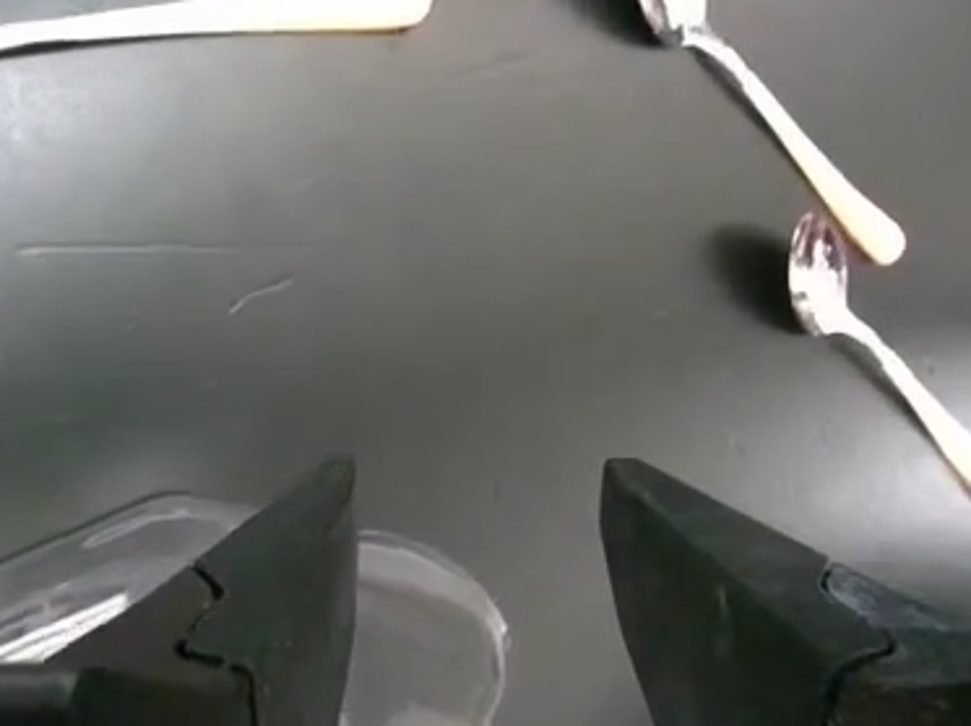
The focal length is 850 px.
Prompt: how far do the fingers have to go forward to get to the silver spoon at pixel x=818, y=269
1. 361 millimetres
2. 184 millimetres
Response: 2

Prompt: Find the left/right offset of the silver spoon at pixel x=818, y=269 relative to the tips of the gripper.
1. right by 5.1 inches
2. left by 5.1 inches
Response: 1

